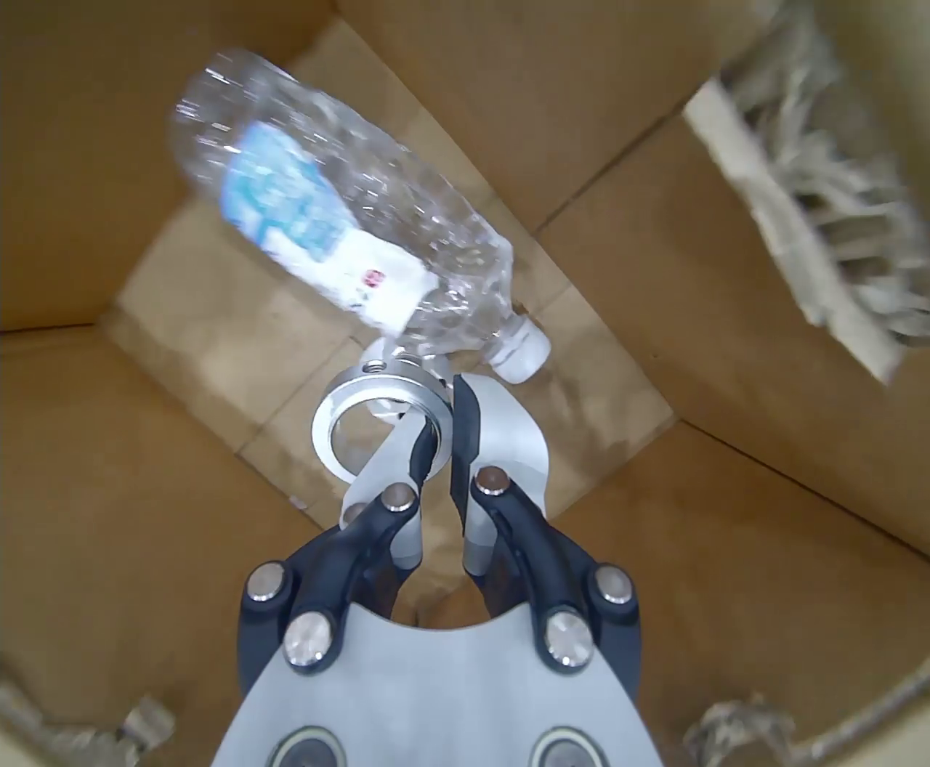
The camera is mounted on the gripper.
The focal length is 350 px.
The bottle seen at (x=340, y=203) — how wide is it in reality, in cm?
7.4 centimetres
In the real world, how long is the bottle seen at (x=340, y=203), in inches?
7.3 inches
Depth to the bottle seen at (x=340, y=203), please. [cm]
14.0 centimetres
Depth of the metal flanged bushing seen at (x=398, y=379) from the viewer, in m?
0.133 metres
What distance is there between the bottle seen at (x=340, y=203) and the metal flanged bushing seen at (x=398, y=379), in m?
0.078 metres
